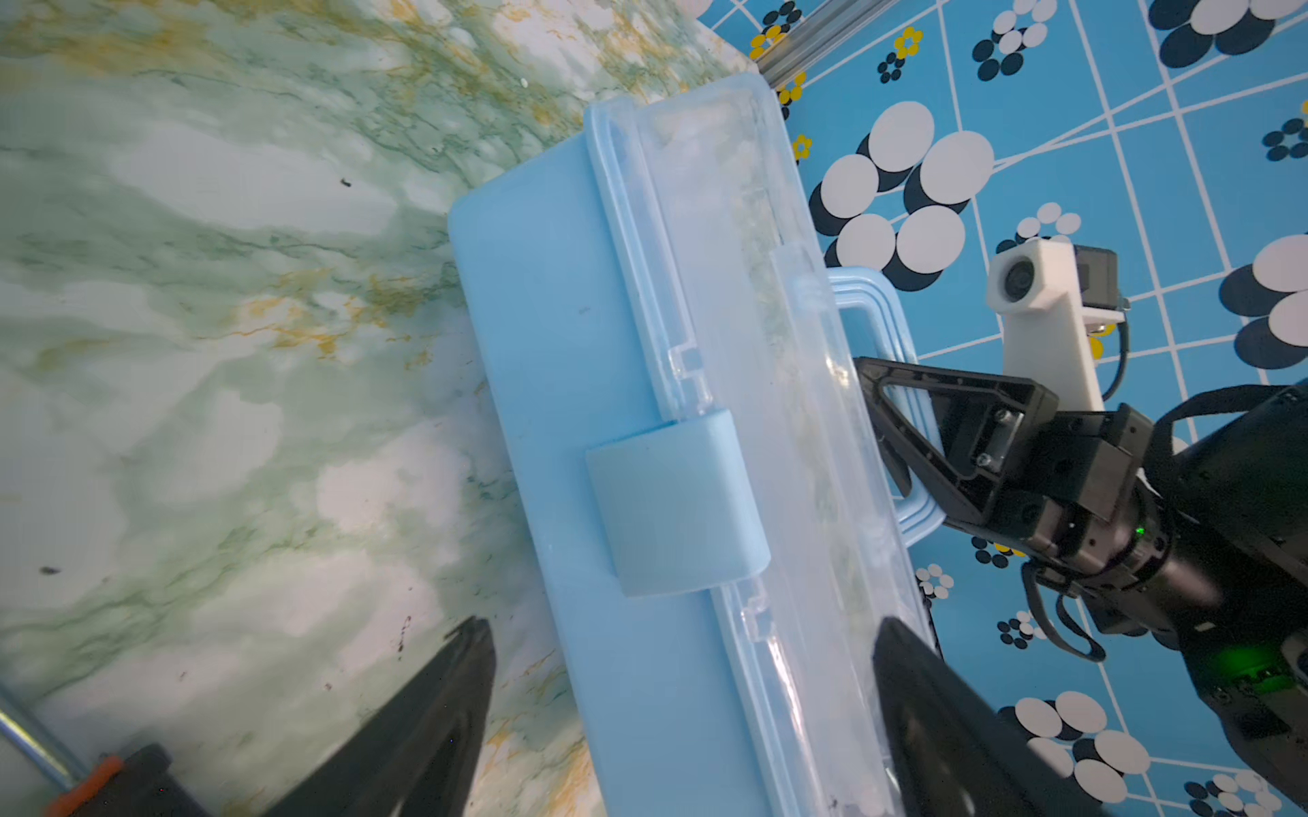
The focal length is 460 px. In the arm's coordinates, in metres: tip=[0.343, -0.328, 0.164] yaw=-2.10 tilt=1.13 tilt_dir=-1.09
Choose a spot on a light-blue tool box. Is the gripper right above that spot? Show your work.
Light-blue tool box: pixel (651, 301)
Spot straight below the gripper: (402, 618)
Error right in the picture ≈ -0.007 m (measured in the arm's xy plane; from this camera angle, the point appears right of the landing spot)
Error up in the picture ≈ 0.076 m
Picture right, in the arm's axes = (cos(yaw), sin(yaw)) = (cos(-2.10), sin(-2.10)) = (-0.505, -0.863)
Picture up, in the arm's axes = (-sin(yaw), cos(yaw)) = (0.863, -0.505)
Move = error right · picture right + error up · picture up = -0.007 · (-0.505, -0.863) + 0.076 · (0.863, -0.505) = (0.069, -0.032) m
New position = tip + move = (0.343, -0.328) + (0.069, -0.032) = (0.412, -0.360) m
Distance to move = √(0.069² + (-0.032)²) = 0.076 m
Lined up (within 0.02 m)? 0.076 ≥ 0.02, so no
